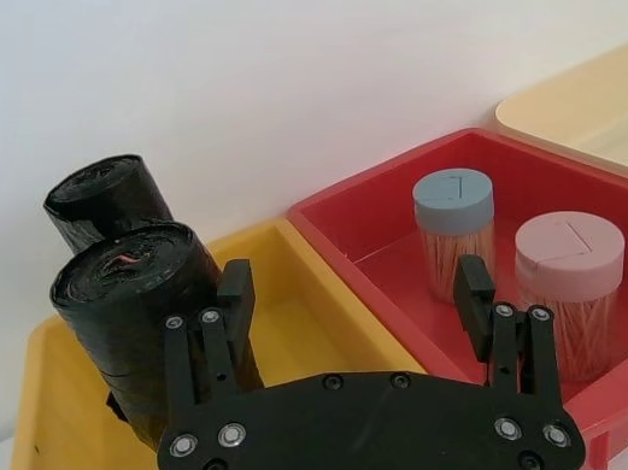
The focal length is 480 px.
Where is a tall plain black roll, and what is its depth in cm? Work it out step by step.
Position in the image: (110, 198)
Opposite edges: (52, 219), (154, 183)
Apparent size = √((154 - 52)² + (219 - 183)²) = 108 px
Actual size ≈ 5.0 cm
Distance from the camera = focal length · actual size / apparent size = 480 · 5.0 / 108 = 22.2 cm
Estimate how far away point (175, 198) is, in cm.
32.1
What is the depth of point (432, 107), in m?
0.39
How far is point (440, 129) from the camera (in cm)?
40.5
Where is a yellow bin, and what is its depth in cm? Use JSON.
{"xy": [81, 463], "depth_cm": 26.4}
